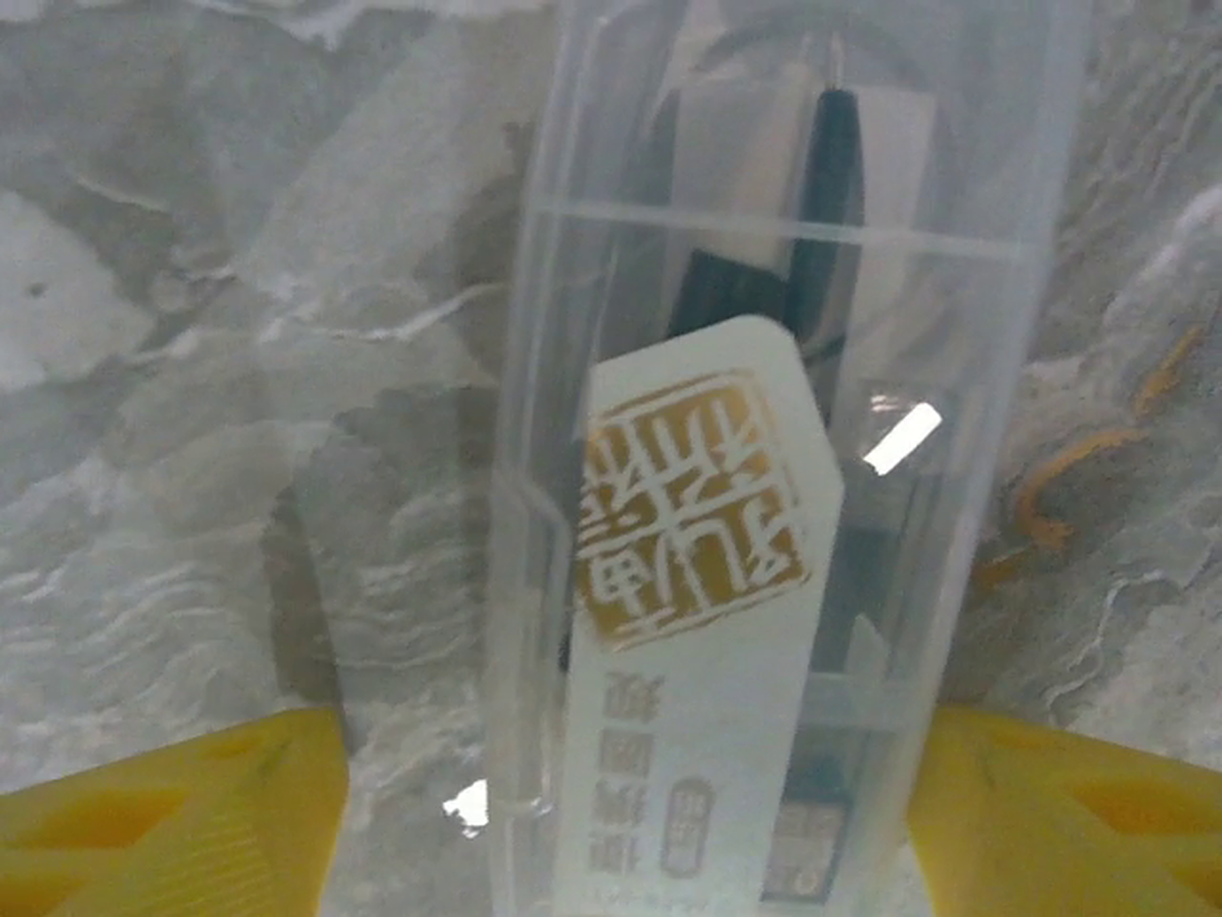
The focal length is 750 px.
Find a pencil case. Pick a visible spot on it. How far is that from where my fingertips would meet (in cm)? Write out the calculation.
Where the fingertips would meet: at (622, 741), depth ≈ 9.4 cm
Pencil case: at (764, 480), depth ≈ 6.7 cm
Ahead = object depth − fingertip depth = 6.7 − 9.4 = -2.7 cm
Right of the fingertips ≈ 1.3 cm
Down from the fingertips ≈ -3.4 cm
Distance = √(ahead² + right² + down²) = √((-2.7)² + 1.3² + (-3.4)²) = 4.5 cm
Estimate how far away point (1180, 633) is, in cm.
8.2
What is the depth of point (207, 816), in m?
0.066
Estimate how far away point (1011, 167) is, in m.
0.066
